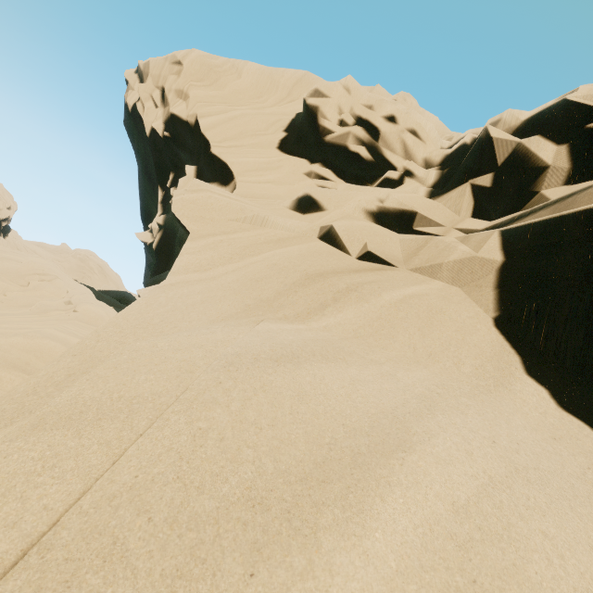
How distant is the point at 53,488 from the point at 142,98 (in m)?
22.0

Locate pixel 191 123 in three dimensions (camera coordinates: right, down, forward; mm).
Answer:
(-4869, -8000, 13727)

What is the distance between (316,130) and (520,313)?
10105 millimetres

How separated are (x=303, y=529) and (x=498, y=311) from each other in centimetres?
235

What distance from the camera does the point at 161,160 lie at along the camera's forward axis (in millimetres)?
16391

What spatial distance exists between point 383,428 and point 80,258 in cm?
9095

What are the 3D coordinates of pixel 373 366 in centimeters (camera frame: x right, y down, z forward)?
(48, 43, 182)

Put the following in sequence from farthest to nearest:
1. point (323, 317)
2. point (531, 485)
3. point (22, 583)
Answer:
point (323, 317) → point (531, 485) → point (22, 583)

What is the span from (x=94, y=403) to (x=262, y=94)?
19543 millimetres

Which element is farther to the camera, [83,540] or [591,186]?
[591,186]

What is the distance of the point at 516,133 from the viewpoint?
538 centimetres

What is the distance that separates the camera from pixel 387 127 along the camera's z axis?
8.62 metres

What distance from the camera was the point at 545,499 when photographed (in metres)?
1.13

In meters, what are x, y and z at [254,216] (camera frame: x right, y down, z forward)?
(-0.71, -1.34, 4.97)

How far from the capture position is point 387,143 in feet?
28.3

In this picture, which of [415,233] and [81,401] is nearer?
[81,401]

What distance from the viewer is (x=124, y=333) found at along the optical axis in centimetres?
226

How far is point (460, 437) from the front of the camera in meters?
1.31

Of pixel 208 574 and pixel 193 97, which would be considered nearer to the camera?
pixel 208 574

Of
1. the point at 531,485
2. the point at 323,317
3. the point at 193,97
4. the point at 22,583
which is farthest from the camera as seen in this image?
the point at 193,97

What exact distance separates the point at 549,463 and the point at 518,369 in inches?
29.8

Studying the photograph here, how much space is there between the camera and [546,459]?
137 cm

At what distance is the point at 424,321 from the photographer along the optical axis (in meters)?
2.39
